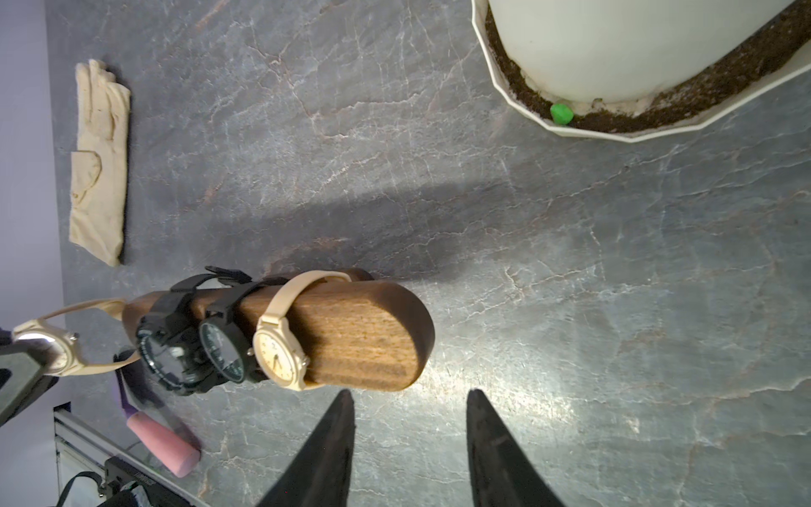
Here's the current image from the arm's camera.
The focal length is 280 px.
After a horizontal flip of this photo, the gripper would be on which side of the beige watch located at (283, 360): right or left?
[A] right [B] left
[B]

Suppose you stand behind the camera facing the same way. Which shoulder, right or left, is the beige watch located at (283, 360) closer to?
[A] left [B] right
[A]

